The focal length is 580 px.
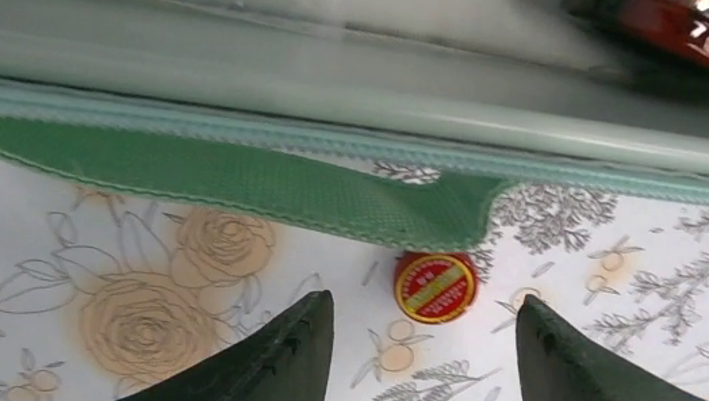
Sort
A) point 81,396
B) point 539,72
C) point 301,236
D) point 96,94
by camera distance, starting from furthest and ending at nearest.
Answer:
point 81,396, point 301,236, point 539,72, point 96,94

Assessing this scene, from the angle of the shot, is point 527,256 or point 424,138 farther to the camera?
point 527,256

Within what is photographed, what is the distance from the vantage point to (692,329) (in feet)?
0.617

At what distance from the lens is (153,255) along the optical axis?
0.177 meters

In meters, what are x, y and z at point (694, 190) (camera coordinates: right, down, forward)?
(0.050, -0.002, 0.081)

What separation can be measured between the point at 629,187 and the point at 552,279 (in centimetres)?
10.7

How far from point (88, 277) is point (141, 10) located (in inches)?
3.28

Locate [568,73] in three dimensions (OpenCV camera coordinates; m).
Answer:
(0.054, -0.032, 0.141)

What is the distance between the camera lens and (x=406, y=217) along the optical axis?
0.110 metres

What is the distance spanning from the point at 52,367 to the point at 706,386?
225 mm

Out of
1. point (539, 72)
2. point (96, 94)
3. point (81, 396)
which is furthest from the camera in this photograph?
point (81, 396)

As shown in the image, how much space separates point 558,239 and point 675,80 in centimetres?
5.8

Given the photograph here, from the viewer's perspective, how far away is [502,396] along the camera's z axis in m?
0.198

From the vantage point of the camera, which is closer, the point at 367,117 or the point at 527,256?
the point at 367,117

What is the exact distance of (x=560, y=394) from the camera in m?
0.095

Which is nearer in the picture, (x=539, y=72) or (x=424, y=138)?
(x=424, y=138)

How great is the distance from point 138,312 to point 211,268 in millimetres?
27

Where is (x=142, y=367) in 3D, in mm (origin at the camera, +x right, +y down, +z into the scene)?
(-66, 53, 192)

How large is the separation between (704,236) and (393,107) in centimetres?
14.7

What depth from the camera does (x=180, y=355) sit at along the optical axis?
0.190m

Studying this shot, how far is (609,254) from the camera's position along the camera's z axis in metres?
0.177

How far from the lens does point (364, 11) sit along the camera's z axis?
0.474ft

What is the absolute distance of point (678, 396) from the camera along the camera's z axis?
7.7 centimetres
